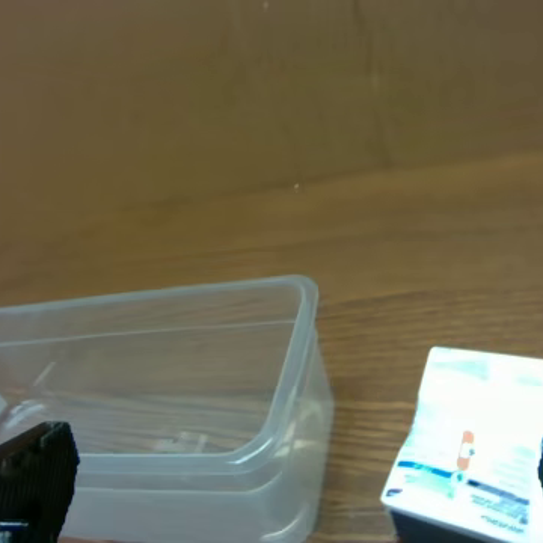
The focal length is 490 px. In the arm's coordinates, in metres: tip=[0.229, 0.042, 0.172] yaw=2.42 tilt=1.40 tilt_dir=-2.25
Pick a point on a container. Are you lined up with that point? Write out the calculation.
Container: pixel (177, 370)
Where the gripper would land if lowered vertically: below the image
Gap right in the image: about -0.142 m
Gap up in the image: about 0.204 m
Image right, in the arm's axes = (cos(yaw), sin(yaw)) = (cos(2.42), sin(2.42)) = (-0.751, 0.661)
Image up, in the arm's axes = (-sin(yaw), cos(yaw)) = (-0.661, -0.751)
Move = gap right * image right + gap up * image up = -0.142 * (-0.751, 0.661) + 0.204 * (-0.661, -0.751) = (-0.028, -0.247) m
New position = tip + move = (0.229, 0.042) + (-0.028, -0.247) = (0.201, -0.205) m
Length of the move = sqrt((-0.028)^2 + (-0.247)^2) = 0.249 m
Lined up (within 0.02 m)? 0.249 >= 0.02, so no
